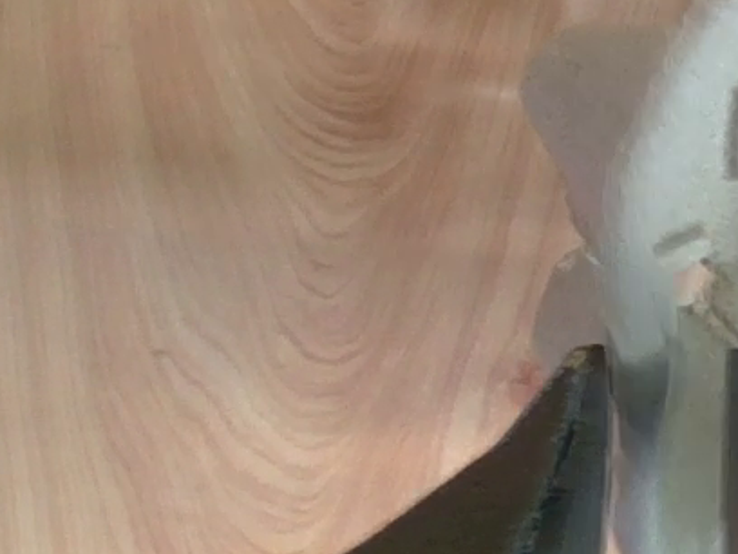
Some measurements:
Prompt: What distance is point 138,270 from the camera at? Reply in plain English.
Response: The depth of point 138,270 is 25.0 cm.

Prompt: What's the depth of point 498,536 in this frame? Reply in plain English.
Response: Looking through the camera, point 498,536 is about 9.0 cm away.

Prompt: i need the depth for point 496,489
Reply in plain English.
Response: Looking through the camera, point 496,489 is about 10.0 cm away.

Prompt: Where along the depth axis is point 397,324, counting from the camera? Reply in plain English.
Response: Seen from the camera, point 397,324 lies at a depth of 26.5 cm.

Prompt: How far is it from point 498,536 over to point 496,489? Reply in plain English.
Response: The direct distance between point 498,536 and point 496,489 works out to 1.0 cm.

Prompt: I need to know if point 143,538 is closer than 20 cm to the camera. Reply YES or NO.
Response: NO.

